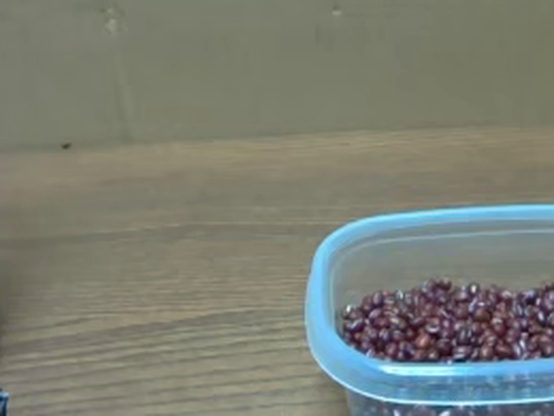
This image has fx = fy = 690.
Q1. Tell me how much more distant the spot at pixel (x=15, y=365) is than the spot at pixel (x=480, y=368). Round it.
A1. 14 centimetres behind.

Q2. Tell me how much more distant the spot at pixel (x=322, y=118) is than the spot at pixel (x=491, y=246). Round it.
A2. 28 centimetres behind.

Q3. What's the distance between the spot at pixel (x=480, y=368) and the spot at pixel (x=322, y=118)? Round it.
A3. Just about 40 centimetres.

Q4. I want to know how far the spot at pixel (x=506, y=18) is from the spot at pixel (x=235, y=77). Round it.
A4. Somewhere around 24 centimetres.

Q5. Would you say the spot at pixel (x=216, y=52) sits under 100 centimetres away from the camera? Write 1 for yes and 0 for no.
A5. 1

